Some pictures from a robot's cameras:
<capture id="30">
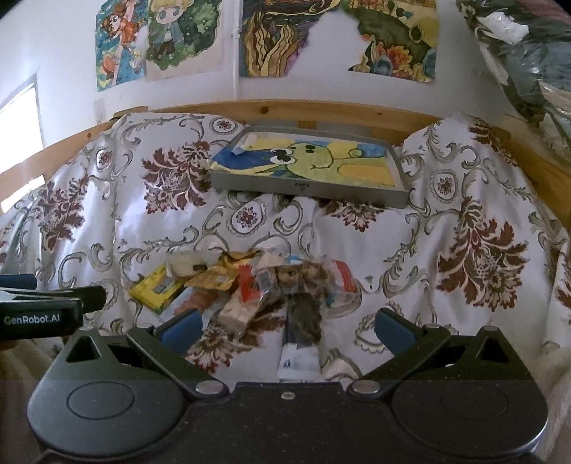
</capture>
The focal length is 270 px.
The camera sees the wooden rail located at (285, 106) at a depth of 60 cm.
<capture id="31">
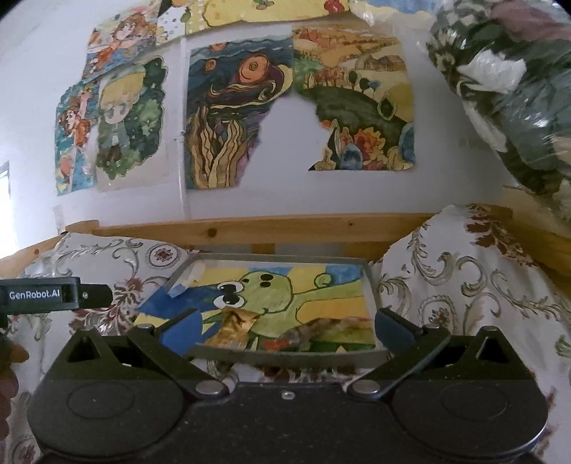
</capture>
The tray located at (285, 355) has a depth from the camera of 30 cm.
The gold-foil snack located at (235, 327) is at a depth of 38 cm.
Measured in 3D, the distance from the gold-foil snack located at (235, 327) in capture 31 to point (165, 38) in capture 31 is 72 cm.
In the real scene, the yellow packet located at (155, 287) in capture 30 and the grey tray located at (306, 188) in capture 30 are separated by 28 cm, point to point.
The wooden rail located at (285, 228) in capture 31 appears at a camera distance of 54 cm.
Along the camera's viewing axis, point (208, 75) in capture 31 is 52 cm out.
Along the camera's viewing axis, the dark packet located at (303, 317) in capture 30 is 29 cm out.
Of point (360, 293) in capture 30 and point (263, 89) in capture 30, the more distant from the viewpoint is point (263, 89) in capture 30.
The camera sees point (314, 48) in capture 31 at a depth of 49 cm.
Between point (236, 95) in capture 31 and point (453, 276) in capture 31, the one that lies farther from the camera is point (236, 95) in capture 31.
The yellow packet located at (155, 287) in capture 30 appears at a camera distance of 33 cm.
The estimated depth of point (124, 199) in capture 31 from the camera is 62 cm.
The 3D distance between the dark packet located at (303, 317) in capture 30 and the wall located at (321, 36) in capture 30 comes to 67 cm.
